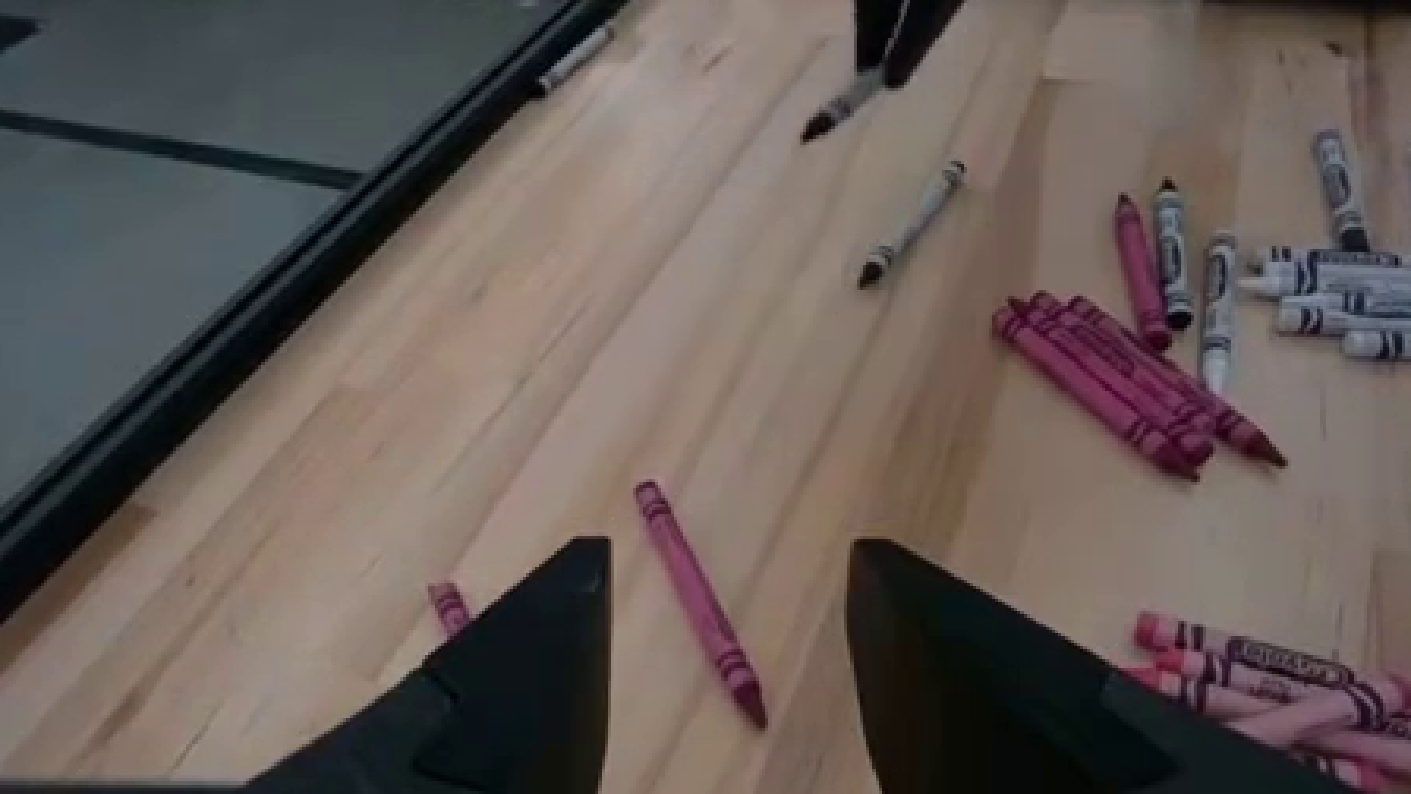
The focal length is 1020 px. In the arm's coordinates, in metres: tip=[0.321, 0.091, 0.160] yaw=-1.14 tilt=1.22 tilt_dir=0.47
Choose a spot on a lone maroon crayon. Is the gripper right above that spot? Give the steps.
Lone maroon crayon: pixel (700, 593)
Spot straight below the gripper: below the image
Gap right in the image ≈ -0.011 m
Gap up in the image ≈ 0.124 m
Image right, in the arm's axes = (cos(yaw), sin(yaw)) = (cos(-1.14), sin(-1.14)) = (0.418, -0.909)
Image up, in the arm's axes = (-sin(yaw), cos(yaw)) = (0.909, 0.418)
Move = gap right · image right + gap up · image up = -0.011 · (0.418, -0.909) + 0.124 · (0.909, 0.418) = (0.108, 0.062) m
New position = tip + move = (0.321, 0.091) + (0.108, 0.062) = (0.429, 0.153) m
Distance to move = √(0.108² + 0.062²) = 0.125 m
Lined up (within 0.02 m)? 0.125 ≥ 0.02, so no
